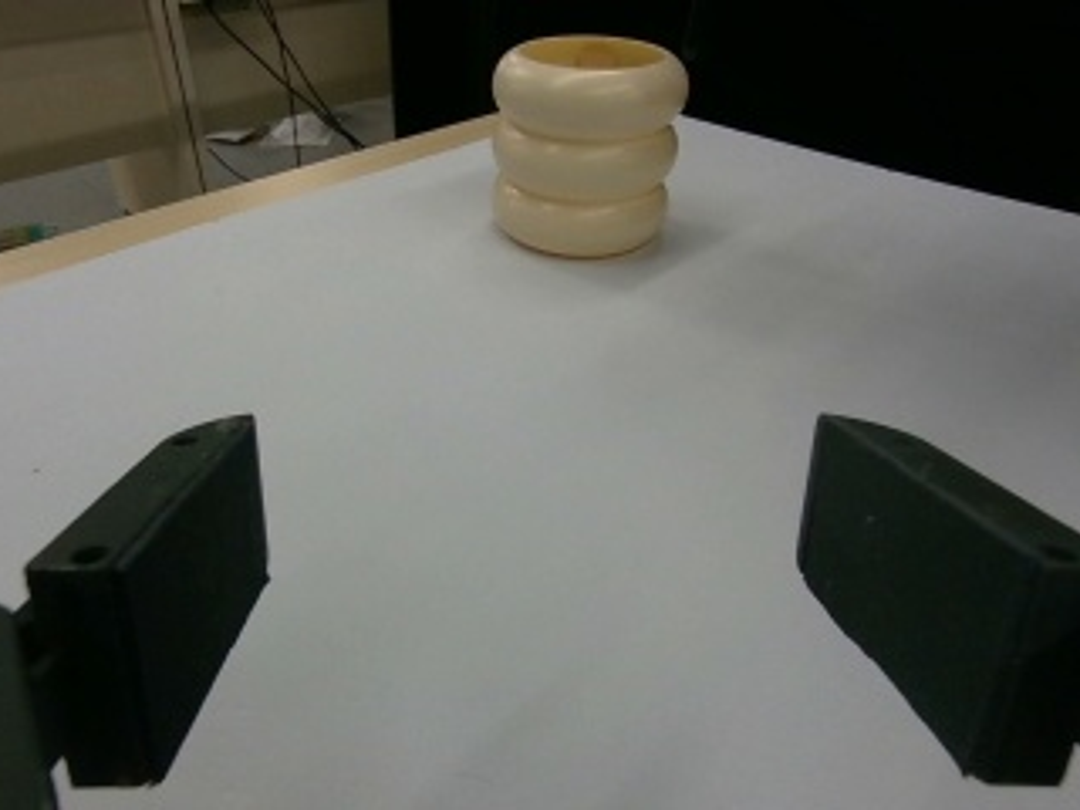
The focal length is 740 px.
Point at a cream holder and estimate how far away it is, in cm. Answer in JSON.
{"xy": [592, 92], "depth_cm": 35.3}
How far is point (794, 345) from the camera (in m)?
0.349
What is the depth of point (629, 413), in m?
0.305
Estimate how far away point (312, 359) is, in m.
0.333
